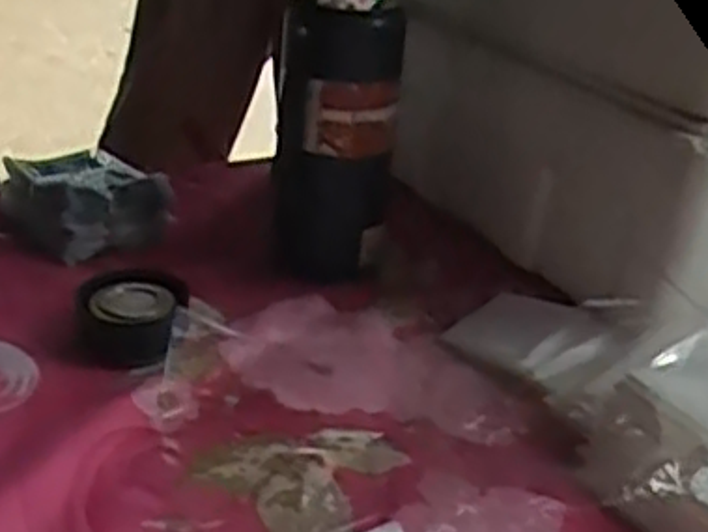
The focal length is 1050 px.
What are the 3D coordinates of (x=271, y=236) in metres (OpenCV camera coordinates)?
(-0.056, -0.020, 0.719)

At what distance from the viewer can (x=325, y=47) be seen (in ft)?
2.02

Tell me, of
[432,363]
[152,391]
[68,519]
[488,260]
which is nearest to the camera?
[68,519]

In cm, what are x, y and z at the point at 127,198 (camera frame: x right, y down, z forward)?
(-14.8, -4.4, 68.4)

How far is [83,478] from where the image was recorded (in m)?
0.52

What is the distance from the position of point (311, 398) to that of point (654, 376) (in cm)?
18.6

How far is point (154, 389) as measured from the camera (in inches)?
22.73

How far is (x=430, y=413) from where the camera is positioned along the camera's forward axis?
23.42 inches

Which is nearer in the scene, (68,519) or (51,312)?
(68,519)

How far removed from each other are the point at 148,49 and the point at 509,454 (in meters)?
0.71

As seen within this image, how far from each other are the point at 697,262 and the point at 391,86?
0.21 m

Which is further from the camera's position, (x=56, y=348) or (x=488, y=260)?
(x=488, y=260)

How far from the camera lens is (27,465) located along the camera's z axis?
51.6 centimetres

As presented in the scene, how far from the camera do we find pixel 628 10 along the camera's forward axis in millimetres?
608

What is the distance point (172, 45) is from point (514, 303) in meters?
0.59

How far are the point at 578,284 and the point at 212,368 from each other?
267 mm

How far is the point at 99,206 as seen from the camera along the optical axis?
2.257ft

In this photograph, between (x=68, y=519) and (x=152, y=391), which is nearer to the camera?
(x=68, y=519)

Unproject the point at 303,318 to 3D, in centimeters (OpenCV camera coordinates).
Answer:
(-3.2, 3.3, 66.6)

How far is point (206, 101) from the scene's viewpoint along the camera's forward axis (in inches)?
46.38

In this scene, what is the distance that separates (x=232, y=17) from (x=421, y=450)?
69.2cm

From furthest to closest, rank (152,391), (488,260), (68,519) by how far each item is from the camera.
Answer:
(488,260) → (152,391) → (68,519)

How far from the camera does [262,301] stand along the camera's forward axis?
26.73 inches
